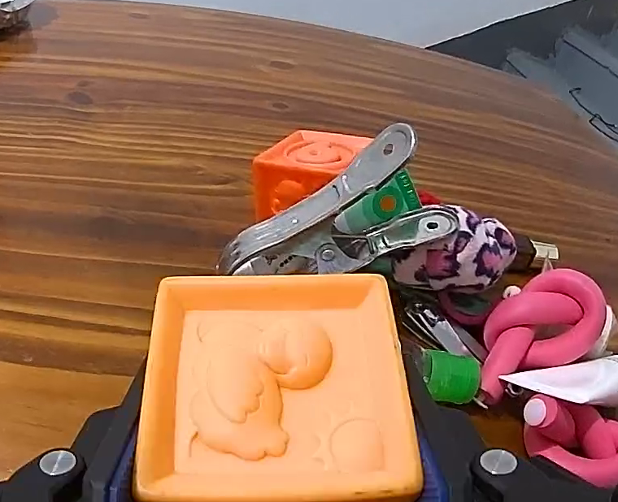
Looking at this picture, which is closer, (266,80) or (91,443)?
(91,443)

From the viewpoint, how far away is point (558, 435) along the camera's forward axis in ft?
0.627

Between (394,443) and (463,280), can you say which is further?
(463,280)

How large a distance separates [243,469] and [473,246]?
162 mm

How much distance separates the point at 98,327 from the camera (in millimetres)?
206

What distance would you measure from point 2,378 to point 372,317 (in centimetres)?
15.6

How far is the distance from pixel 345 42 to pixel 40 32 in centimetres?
39.5

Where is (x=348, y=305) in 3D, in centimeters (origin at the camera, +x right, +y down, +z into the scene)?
(0.9, 1.2, 11.3)

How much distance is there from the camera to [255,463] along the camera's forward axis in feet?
0.279

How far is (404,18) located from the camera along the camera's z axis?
172.7cm

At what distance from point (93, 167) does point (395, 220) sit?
194 millimetres

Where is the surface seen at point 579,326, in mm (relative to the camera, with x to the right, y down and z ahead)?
(132, 37, 216)

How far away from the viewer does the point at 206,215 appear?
0.284 metres

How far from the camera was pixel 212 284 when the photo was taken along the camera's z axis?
0.110m

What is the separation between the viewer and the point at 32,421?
0.532ft

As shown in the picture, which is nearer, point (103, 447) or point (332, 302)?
point (103, 447)

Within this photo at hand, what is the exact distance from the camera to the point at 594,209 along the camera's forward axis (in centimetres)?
42.6

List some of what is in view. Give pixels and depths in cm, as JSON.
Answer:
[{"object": "orange soft cube", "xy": [280, 396], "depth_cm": 9.6}]
